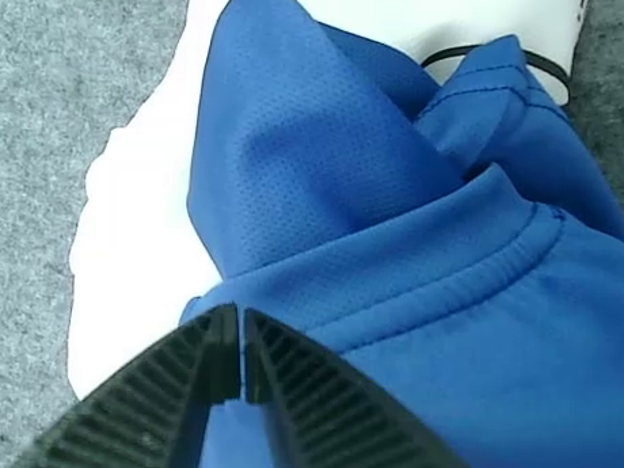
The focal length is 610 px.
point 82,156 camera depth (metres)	0.244
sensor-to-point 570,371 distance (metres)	0.121
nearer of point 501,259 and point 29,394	point 501,259
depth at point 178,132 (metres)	0.159
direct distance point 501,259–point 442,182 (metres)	0.022
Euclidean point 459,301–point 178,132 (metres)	0.082
